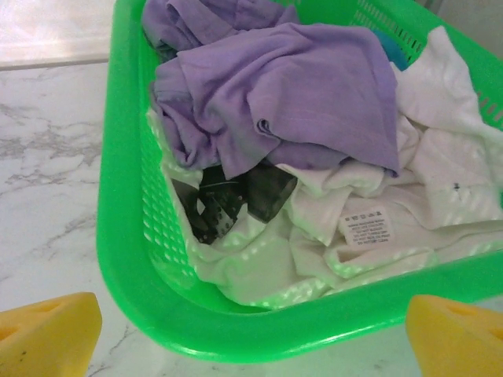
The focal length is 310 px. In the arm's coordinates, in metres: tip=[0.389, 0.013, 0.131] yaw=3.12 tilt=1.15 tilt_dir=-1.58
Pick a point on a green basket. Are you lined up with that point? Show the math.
Green basket: pixel (125, 196)
Where the gripper would land if lowered vertically: (254, 333)
Offset right in the picture ≈ -0.062 m
Offset up in the picture ≈ 0.061 m
Picture right, in the arm's axes = (cos(yaw), sin(yaw)) = (cos(3.12), sin(3.12)) = (-1.000, 0.022)
Picture up, in the arm's axes = (-sin(yaw), cos(yaw)) = (-0.022, -1.000)
Move = offset right · picture right + offset up · picture up = -0.062 · (-1.000, 0.022) + 0.061 · (-0.022, -1.000) = (0.061, -0.062) m
New position = tip + move = (0.389, 0.013) + (0.061, -0.062) = (0.450, -0.049) m
Distance to move = √(0.061² + (-0.062)²) = 0.087 m
Lined up (within 0.02 m)? 0.087 ≥ 0.02, so no
